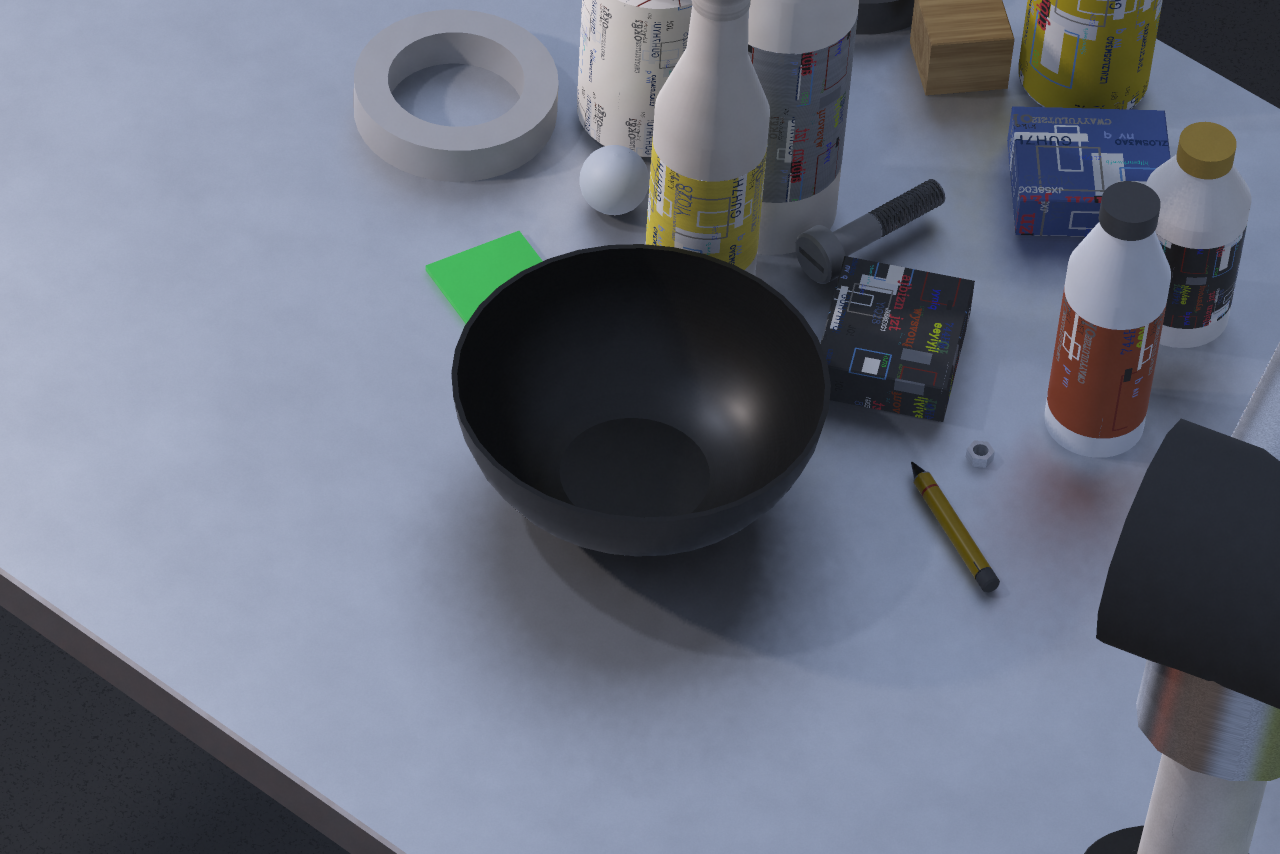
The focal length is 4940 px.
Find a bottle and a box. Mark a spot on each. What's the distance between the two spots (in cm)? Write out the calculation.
Bottle: pixel (1109, 327), depth ≈ 253.0 cm
Box: pixel (895, 337), depth ≈ 261.8 cm
Difference across the image ≈ 10.5 cm
Depth difference = 261.8 − 253.0 = 8.8 cm
Total distance = √(difference across the image² + depth difference²) = √(10.5² + 8.8²) = 13.7 cm
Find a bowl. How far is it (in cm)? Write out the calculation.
Position in the image: (640, 397)
Opposite edges: (454, 400), (829, 400)
Size in pixels = 829 − 454 = 375 px
Actual size ≈ 19.2 cm
Depth = focal length × actual size / size in pixels = 4940 × 19.2 / 375 = 252.9 cm
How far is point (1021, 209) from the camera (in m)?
2.696
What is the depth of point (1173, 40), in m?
3.974
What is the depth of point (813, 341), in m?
2.545
